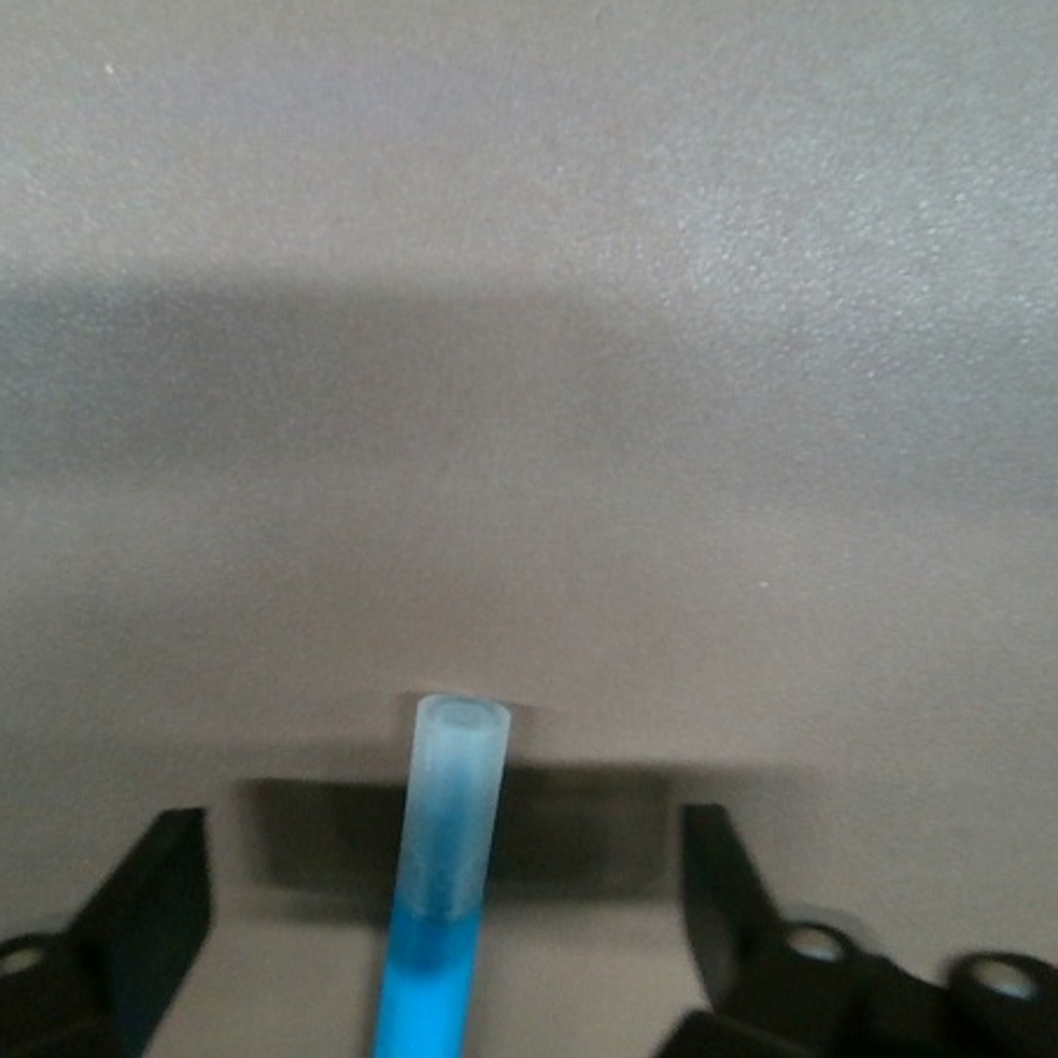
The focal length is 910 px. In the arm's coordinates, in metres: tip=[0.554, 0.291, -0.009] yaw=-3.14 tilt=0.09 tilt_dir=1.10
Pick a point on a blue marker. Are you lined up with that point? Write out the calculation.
Blue marker: pixel (460, 730)
Where the gripper would land: (444, 830)
Offset right in the picture ~ 0.005 m
Offset up in the picture ~ 0.024 m
Picture right, in the arm's axes = (cos(yaw), sin(yaw)) = (cos(-3.14), sin(-3.14)) = (-1.000, -0.002)
Picture up, in the arm's axes = (-sin(yaw), cos(yaw)) = (0.002, -1.000)
Move = offset right * picture right + offset up * picture up = 0.005 * (-1.000, -0.002) + 0.024 * (0.002, -1.000) = (-0.005, -0.024) m
Target = tip + move = (0.554, 0.291) + (-0.005, -0.024) = (0.549, 0.267) m
Distance to move = sqrt((-0.005)**2 + (-0.024)**2) = 0.025 m
Lined up (within 0.02 m)? 0.025 >= 0.02, so no
